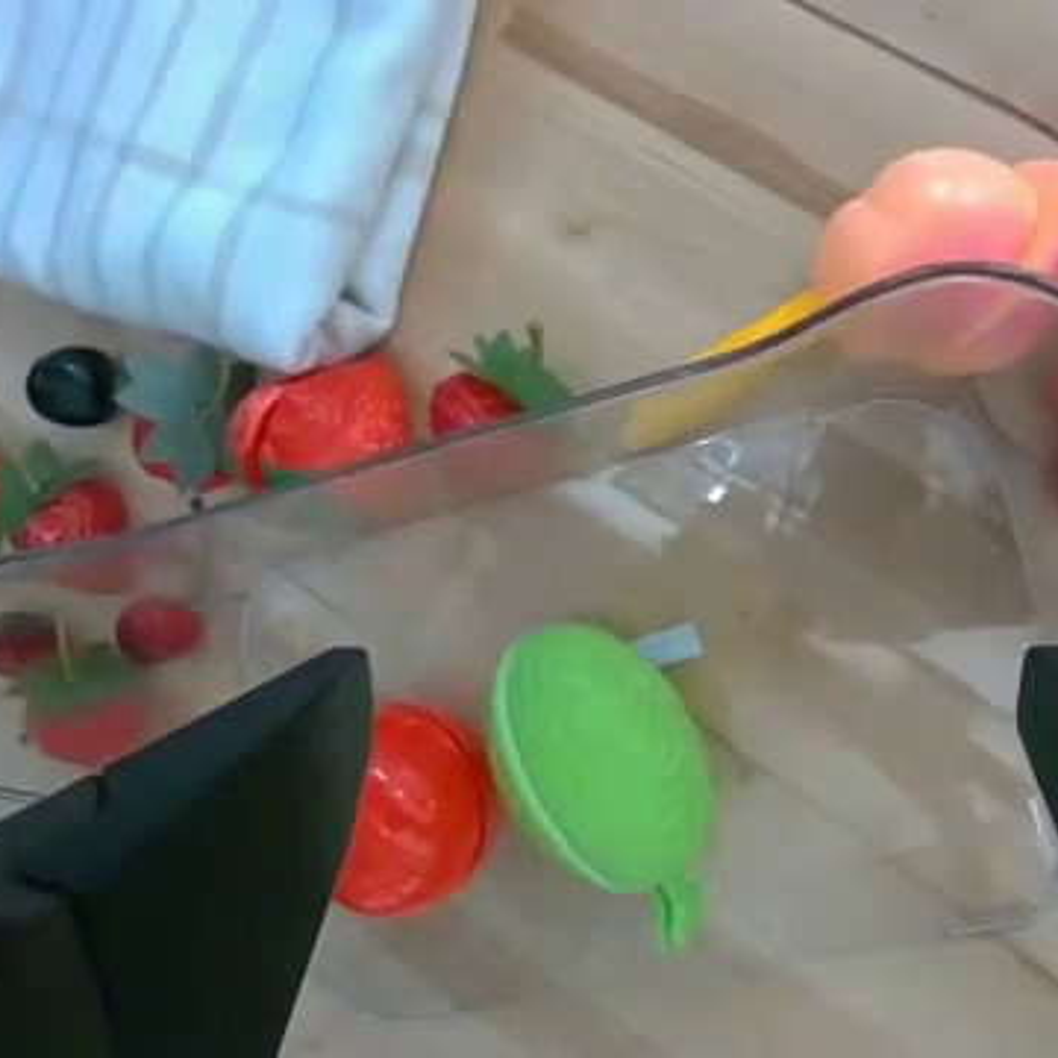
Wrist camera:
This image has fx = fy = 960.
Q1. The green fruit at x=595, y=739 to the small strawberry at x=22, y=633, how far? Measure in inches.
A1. 8 inches

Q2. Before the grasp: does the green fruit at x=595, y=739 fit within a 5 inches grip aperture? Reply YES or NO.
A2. YES

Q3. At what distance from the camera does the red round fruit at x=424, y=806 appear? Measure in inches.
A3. 9 inches

